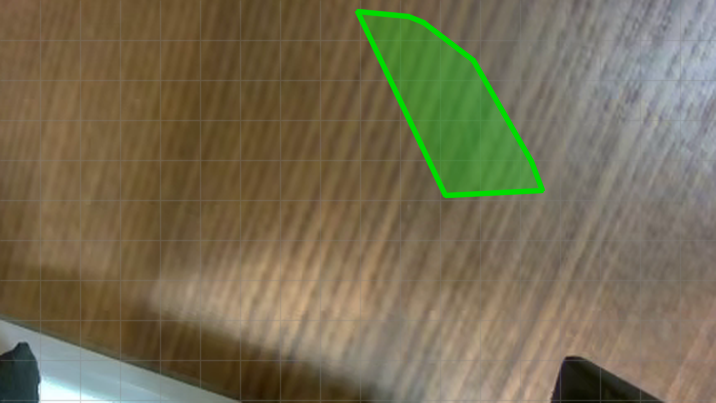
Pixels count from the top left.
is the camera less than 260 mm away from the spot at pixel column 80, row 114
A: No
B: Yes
B
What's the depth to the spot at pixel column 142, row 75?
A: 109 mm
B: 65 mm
A
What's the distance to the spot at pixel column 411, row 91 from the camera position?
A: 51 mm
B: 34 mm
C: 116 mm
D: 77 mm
C
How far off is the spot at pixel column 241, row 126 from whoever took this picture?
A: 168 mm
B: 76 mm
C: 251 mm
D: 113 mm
D
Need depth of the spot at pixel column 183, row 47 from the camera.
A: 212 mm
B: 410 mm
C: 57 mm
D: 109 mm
D
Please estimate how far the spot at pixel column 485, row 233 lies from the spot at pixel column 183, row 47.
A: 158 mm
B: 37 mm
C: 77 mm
C
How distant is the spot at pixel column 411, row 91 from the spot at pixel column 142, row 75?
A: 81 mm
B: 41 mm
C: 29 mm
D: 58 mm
D
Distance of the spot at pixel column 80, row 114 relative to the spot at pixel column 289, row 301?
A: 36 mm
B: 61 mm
B
